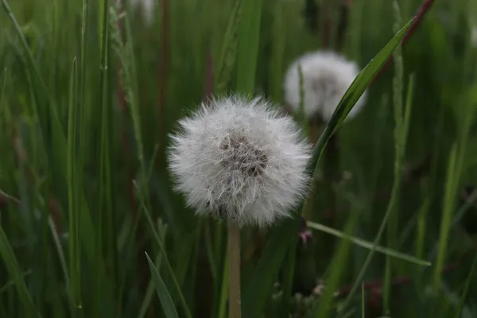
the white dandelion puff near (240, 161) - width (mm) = 48
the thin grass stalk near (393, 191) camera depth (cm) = 32
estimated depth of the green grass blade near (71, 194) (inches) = 12
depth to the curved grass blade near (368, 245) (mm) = 322
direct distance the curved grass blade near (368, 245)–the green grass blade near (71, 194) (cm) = 11
